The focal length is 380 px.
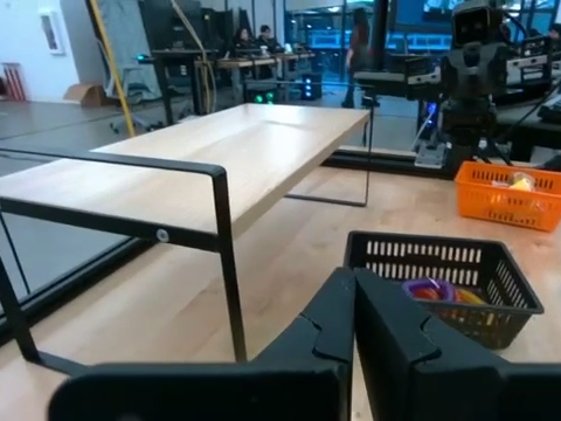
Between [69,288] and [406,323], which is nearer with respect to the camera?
[406,323]

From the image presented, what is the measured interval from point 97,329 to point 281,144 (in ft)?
0.81

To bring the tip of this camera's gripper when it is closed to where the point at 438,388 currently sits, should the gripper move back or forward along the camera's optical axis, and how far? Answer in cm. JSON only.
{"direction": "back", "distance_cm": 5.9}

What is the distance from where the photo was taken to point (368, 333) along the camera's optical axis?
0.08 m

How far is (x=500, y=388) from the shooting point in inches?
1.35

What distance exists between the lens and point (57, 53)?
4484mm

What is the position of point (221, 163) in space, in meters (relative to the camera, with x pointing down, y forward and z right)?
(-0.039, 0.322, -0.048)

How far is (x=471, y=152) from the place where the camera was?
669 mm

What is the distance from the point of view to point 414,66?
528 millimetres

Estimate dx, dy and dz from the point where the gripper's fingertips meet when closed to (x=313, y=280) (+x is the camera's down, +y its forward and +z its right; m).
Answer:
(0.057, 0.312, 0.018)

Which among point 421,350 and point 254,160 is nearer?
point 421,350

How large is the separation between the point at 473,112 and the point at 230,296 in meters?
0.59

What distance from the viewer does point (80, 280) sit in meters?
0.42

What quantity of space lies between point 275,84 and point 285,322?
3.98m

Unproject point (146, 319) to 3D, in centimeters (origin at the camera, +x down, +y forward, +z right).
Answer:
(10.5, 37.5, -12.8)

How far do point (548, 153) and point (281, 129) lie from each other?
0.74m

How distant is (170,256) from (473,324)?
350 mm

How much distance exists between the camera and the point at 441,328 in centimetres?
6.6

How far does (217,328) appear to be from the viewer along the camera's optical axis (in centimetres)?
35.7

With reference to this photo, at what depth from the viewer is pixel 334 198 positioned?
0.63 m

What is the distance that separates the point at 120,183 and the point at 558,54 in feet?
1.73

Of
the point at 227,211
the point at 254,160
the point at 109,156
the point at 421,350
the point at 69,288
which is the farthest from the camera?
the point at 69,288

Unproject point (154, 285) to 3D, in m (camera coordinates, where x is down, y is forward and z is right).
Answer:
(0.082, 0.425, -0.136)

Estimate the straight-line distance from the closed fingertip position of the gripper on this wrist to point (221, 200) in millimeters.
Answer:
102

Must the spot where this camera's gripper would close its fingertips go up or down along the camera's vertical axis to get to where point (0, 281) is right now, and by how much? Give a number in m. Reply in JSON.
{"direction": "down", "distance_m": 0.034}

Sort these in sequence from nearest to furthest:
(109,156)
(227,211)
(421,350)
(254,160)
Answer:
(421,350), (227,211), (109,156), (254,160)

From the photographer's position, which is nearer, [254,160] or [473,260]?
[254,160]
